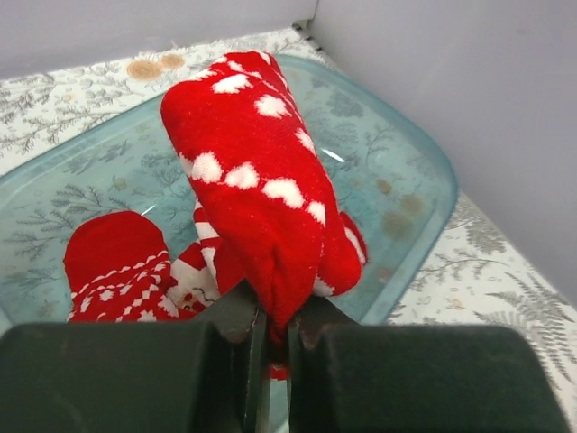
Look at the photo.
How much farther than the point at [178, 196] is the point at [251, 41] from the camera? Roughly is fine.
17 centimeters
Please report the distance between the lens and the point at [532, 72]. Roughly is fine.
36 centimeters
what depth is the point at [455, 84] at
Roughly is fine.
42 centimeters
